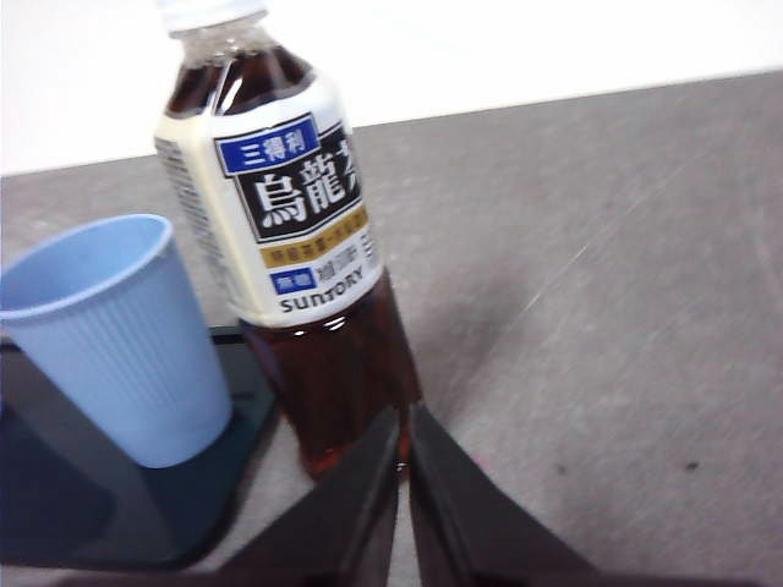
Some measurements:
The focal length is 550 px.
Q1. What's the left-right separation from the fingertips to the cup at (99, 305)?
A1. It's 5 inches left.

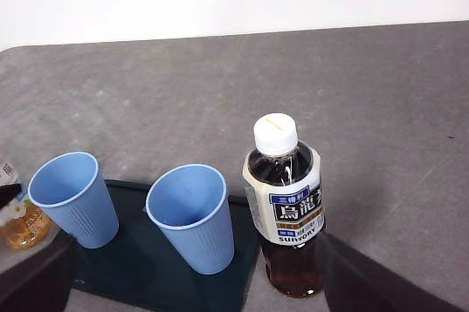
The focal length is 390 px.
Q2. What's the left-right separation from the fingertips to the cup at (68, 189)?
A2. It's 6 inches left.

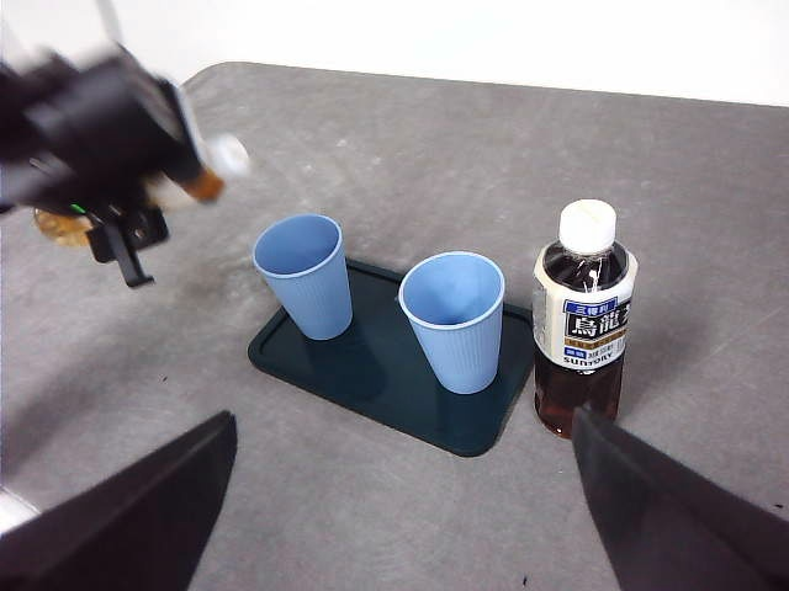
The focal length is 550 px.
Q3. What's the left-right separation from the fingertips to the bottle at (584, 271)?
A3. It's 4 inches right.

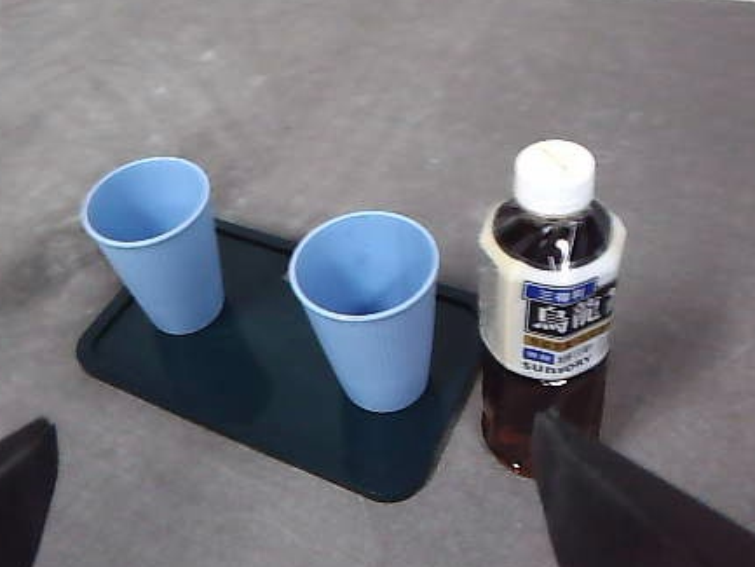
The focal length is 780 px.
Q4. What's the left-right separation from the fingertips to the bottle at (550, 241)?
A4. It's 4 inches right.

